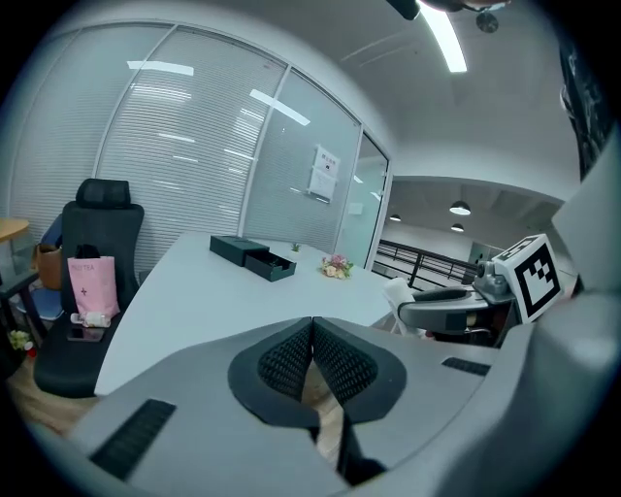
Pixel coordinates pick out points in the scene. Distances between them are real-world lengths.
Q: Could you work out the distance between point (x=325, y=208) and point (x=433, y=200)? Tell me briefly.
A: Somewhere around 3.26m.
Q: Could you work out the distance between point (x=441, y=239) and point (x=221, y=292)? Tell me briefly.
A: Somewhere around 4.29m.
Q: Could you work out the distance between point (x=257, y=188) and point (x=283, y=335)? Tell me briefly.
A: Somewhere around 1.20m.
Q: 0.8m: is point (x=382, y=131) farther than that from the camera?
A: yes
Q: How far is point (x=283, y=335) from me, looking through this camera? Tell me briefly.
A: It's about 0.08m away.
